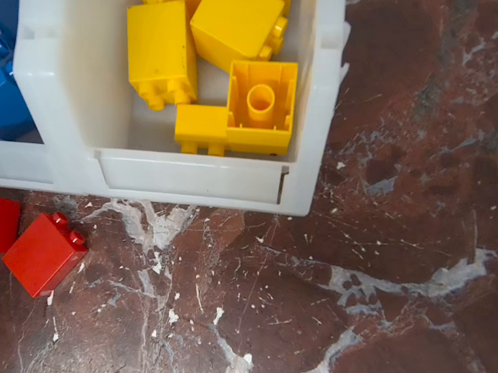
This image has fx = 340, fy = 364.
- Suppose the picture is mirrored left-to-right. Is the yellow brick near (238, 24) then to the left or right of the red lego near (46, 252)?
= left
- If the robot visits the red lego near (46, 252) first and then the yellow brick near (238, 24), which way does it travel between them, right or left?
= right
